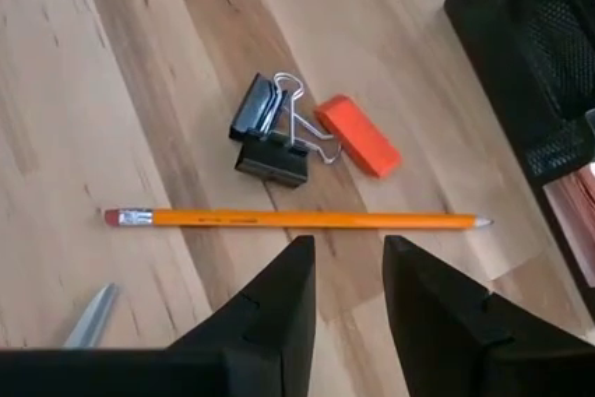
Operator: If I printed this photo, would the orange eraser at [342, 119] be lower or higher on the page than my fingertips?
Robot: higher
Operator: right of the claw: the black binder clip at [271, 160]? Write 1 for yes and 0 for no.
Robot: 0
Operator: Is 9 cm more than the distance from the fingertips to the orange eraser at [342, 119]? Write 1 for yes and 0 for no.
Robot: 0
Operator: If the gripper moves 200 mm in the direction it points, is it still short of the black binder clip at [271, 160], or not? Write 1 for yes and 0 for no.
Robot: 0
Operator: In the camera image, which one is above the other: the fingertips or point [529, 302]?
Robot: the fingertips
